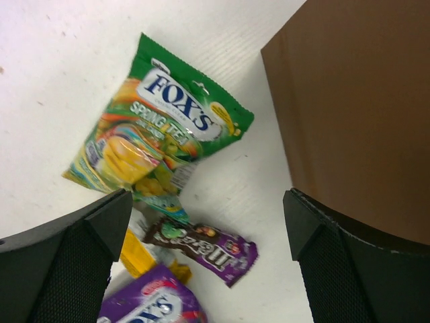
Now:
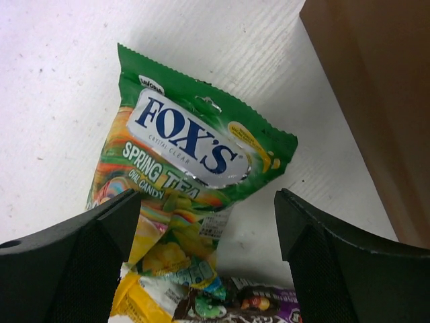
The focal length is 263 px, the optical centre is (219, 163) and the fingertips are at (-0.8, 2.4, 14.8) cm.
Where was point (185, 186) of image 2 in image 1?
[181, 134]
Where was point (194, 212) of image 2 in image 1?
[175, 160]
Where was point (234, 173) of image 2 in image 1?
[211, 132]
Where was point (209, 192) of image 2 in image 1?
[193, 142]
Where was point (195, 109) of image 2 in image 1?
[189, 89]
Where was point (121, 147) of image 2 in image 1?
[129, 104]
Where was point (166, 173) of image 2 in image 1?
[169, 123]
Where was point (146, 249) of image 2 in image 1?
[141, 176]
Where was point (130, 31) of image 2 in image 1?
[147, 27]
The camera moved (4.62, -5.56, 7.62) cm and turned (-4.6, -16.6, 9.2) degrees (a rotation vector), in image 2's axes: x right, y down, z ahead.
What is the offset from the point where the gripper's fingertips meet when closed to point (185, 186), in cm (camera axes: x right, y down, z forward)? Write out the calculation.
Match in image 1: (181, 134)
Lens distortion: small
With the camera's turn undone = (181, 134) rotated by (4.6, 16.6, -9.2) degrees = (252, 113)
Parallax in y = 113 − 186 = -73 px
Pixels from centre = 113 − 163 = -50 px
Depth = (focal length × move down − pixels from centre × move ahead) / parallax = (263 × (-5.56) − (-50) × 7.62) / (-73) = (-1462.28 − (-381)) / (-73) = -1081.28 / (-73) = 14.8 cm
Right of the camera = (x − centre x) × depth / focal length = (185 − 219) × 14.8 / 263 = -1.9 cm
Down from the camera = (y − centre y) × depth / focal length = (186 − 163) × 14.8 / 263 = 1.3 cm
Offset = (right, down, depth) − fingertips = (-1.9, 1.3, 14.8) − (-0.8, 2.4, 14.8) = (-1.1, -1.1, 0.0) cm
Between the fingers? maybe
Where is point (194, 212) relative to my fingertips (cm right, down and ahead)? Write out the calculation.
Match in image 1: (175, 160)
Lens distortion: small
With the camera's turn undone = (175, 160) rotated by (4.6, 16.6, -9.2) degrees = (250, 140)
Parallax in y = 140 − 212 = -72 px
Pixels from centre = 140 − 163 = -23 px
Depth = (focal length × move down − pixels from centre × move ahead) / parallax = (263 × (-5.56) − (-23) × 7.62) / (-72) = (-1462.28 − (-175.26)) / (-72) = -1287.02 / (-72) = 17.9 cm
Right of the camera = (x − centre x) × depth / focal length = (194 − 219) × 17.9 / 263 = -1.7 cm
Down from the camera = (y − centre y) × depth / focal length = (212 − 163) × 17.9 / 263 = 3.3 cm
Offset = (right, down, depth) − fingertips = (-1.7, 3.3, 17.9) − (-0.8, 2.4, 14.8) = (-0.9, 0.9, 3.1) cm
Between the fingers? no
